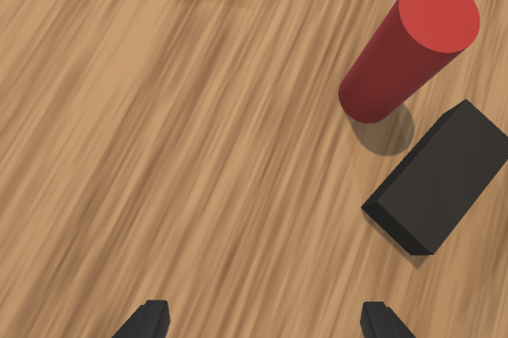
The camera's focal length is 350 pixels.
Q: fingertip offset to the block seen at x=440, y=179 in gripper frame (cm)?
Right by 9.2 centimetres / up by 0.7 centimetres / forward by 8.5 centimetres.

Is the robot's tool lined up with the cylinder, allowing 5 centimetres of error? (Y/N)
N.

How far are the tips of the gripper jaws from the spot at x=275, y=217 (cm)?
8.3 centimetres.

